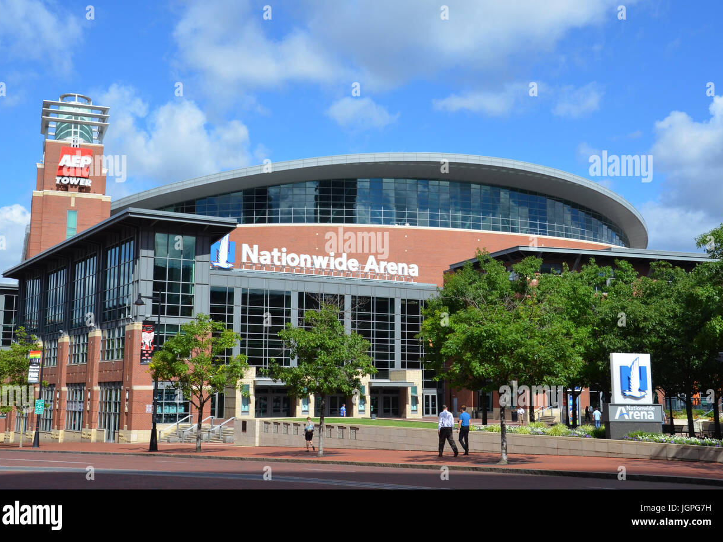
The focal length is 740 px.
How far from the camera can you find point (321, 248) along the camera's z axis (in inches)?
2927

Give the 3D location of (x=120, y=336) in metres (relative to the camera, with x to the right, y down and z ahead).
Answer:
(-16.10, 4.40, 49.49)

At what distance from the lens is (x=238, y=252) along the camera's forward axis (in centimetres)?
7105

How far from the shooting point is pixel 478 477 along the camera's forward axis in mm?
21178

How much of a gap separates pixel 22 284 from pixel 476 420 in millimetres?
45963

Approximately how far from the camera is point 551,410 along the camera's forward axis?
190 ft

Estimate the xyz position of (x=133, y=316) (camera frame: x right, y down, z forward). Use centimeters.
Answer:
(-1472, 292, 4784)

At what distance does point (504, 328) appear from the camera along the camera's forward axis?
26.2m

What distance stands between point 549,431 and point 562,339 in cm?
661

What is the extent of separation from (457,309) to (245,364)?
16.9 metres

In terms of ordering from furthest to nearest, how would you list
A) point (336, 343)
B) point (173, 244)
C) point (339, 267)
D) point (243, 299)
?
1. point (339, 267)
2. point (243, 299)
3. point (173, 244)
4. point (336, 343)

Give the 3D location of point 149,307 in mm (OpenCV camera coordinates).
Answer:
(-13852, 2368, 48288)

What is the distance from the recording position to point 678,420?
1996 inches

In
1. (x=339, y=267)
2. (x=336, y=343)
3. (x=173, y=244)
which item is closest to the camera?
(x=336, y=343)

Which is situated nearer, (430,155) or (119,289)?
(119,289)

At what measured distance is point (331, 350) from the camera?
33.1 m

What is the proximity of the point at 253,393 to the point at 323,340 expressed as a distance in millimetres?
27588

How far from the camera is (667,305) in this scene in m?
37.7

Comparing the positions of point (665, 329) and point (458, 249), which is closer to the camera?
point (665, 329)

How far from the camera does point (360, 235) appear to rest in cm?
7463

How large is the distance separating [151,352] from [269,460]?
1822cm

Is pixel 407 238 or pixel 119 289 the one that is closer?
pixel 119 289
